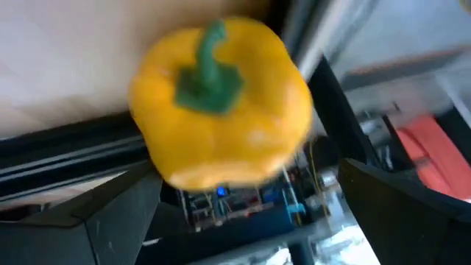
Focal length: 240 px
offset from gripper axis to the yellow pepper seen at (221, 99): Left by 1.6 cm, then up by 3.6 cm
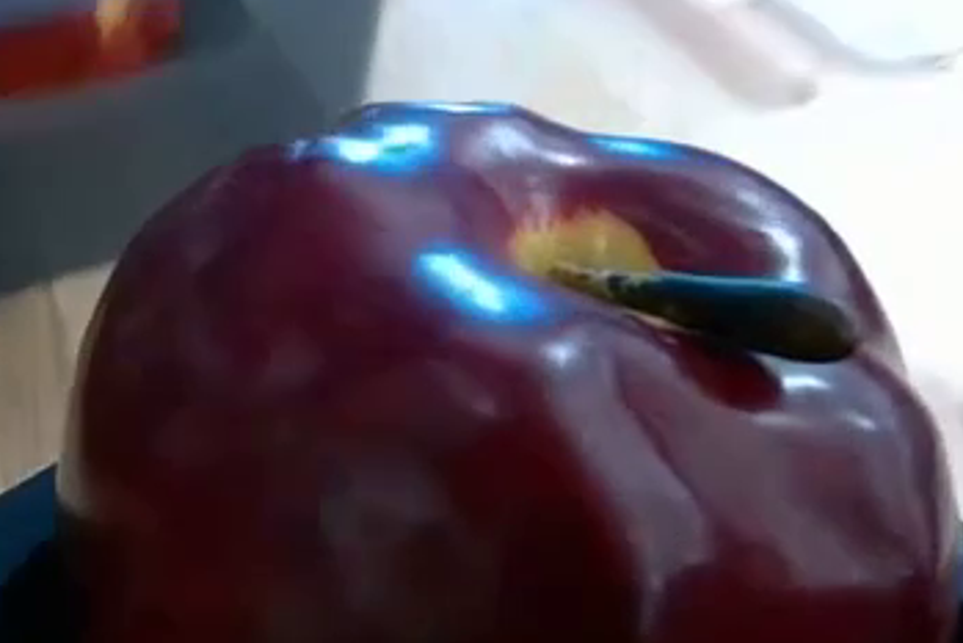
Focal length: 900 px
offset from gripper axis to the smoky dark tub seen at (31, 59): Left by 7.0 cm, then up by 4.5 cm
